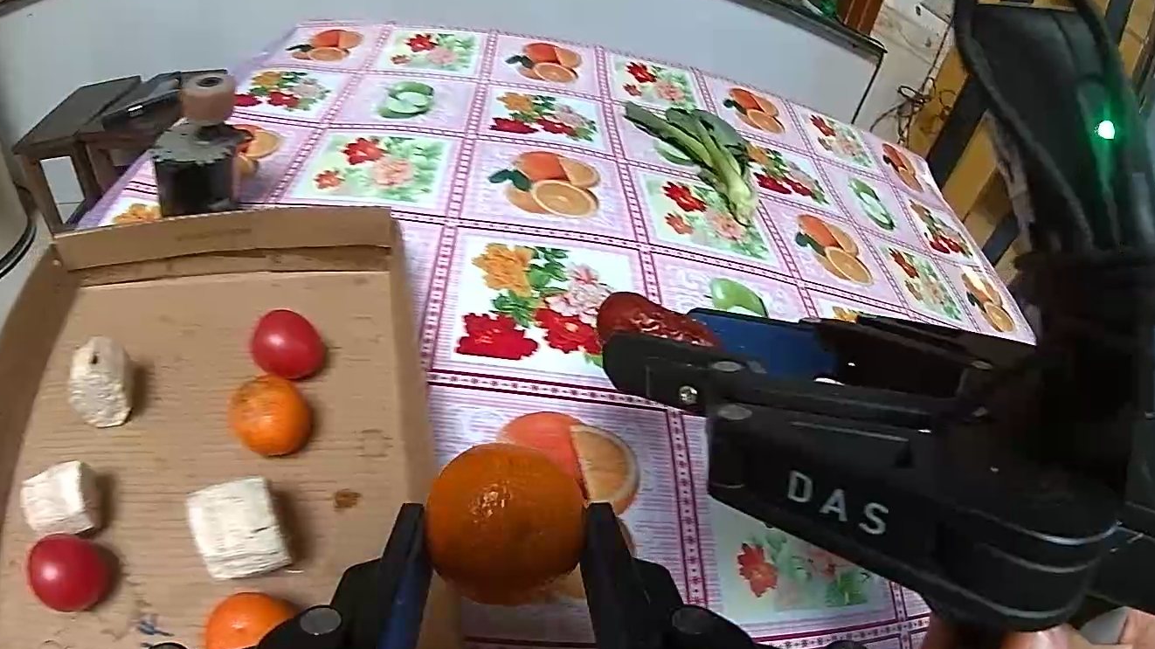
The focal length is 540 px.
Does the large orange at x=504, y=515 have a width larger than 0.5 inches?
yes

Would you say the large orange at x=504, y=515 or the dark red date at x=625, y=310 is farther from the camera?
the dark red date

